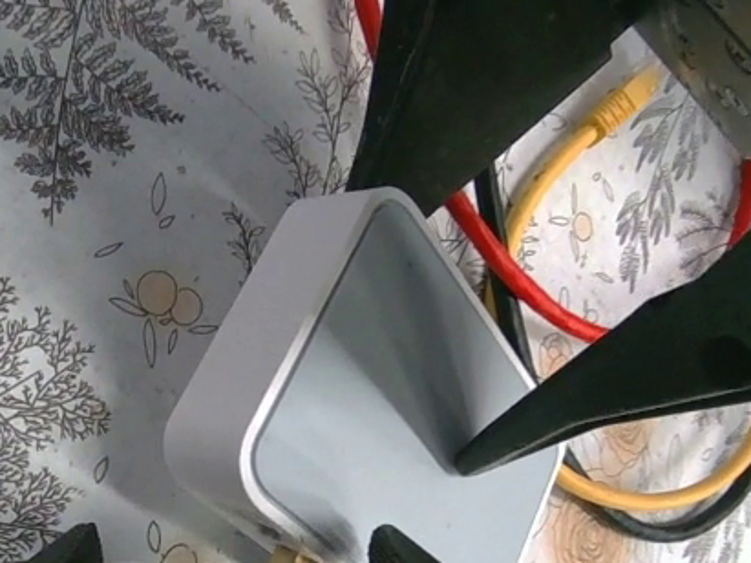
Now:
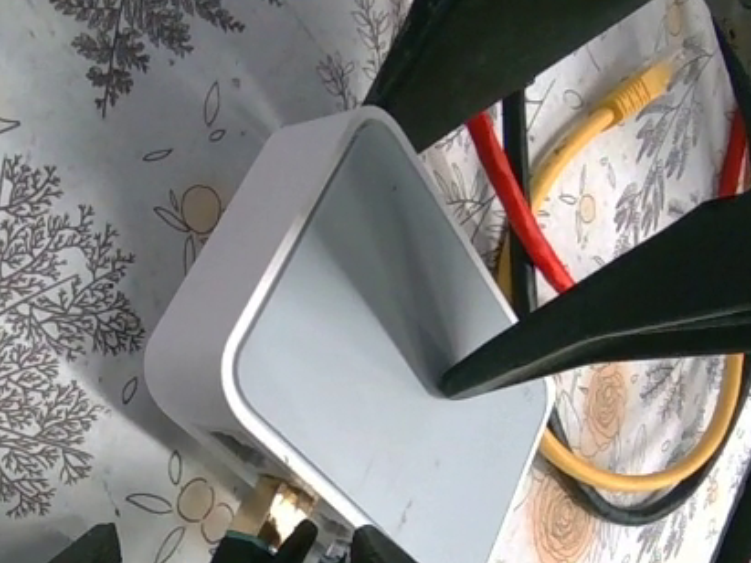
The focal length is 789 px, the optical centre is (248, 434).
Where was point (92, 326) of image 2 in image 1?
[58, 416]
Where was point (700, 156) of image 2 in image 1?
[714, 152]
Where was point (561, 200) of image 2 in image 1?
[551, 223]
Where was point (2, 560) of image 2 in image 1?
out of view
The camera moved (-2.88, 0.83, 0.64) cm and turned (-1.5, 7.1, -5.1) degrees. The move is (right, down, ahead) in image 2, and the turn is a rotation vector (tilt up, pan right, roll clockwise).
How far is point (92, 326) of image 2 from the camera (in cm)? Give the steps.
In image 1: (58, 416)
Lens distortion: small
Corrected for the turn = (58, 416) rotated by (1.5, -7.1, 5.1) degrees = (-46, 372)
Shift in x = -46 - 92 = -138 px
Pixels from centre = -46 - 248 = -294 px
Depth = (focal length * move right - pixels from centre * move ahead) / shift = (789 * (-2.88) - (-294) * 0.64) / (-138) = (-2272.32 - (-188.16)) / (-138) = -2084.16 / (-138) = 15.1 cm
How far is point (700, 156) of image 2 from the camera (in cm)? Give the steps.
In image 1: (714, 152)
Lens distortion: small
Corrected for the turn = (714, 152) rotated by (1.5, -7.1, 5.1) degrees = (616, 183)
Shift in x = 616 - 700 = -84 px
Pixels from centre = 616 - 248 = 368 px
Depth = (focal length * move right - pixels from centre * move ahead) / shift = (789 * (-2.88) - 368 * 0.64) / (-84) = (-2272.32 - 235.52) / (-84) = -2507.84 / (-84) = 29.9 cm
